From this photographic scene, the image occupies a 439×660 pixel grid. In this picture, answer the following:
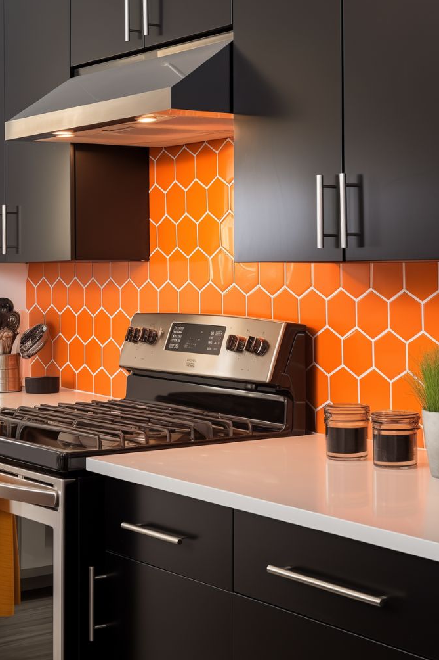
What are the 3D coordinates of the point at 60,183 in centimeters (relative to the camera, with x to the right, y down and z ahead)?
(-49, -44, 342)

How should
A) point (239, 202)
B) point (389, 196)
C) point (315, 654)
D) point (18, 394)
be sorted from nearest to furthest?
point (315, 654) → point (389, 196) → point (239, 202) → point (18, 394)

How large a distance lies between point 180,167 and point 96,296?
63 cm

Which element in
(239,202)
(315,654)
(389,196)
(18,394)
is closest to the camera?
(315,654)

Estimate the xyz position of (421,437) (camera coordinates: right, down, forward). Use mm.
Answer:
(490, 260, 2638)

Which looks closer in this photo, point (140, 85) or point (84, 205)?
point (140, 85)

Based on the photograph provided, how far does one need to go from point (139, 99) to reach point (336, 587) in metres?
1.36

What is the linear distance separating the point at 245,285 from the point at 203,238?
25cm

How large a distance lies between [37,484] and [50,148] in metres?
1.31

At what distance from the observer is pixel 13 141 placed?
3.64 meters

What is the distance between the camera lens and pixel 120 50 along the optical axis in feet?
9.93

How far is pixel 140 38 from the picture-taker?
2952 mm

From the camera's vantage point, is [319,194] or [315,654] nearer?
[315,654]

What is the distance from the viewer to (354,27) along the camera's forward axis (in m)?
2.31

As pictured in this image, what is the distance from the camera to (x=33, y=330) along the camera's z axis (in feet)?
12.8

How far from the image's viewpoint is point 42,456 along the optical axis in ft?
8.18

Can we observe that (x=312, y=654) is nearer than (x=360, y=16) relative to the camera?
Yes

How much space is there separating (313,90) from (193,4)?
519 mm

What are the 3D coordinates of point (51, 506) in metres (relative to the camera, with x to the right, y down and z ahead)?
(-0.38, 0.39, 2.45)

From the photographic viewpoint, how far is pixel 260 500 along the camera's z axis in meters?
1.99

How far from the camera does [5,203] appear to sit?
370cm

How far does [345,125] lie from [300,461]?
2.39ft

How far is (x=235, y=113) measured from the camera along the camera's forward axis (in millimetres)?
2626
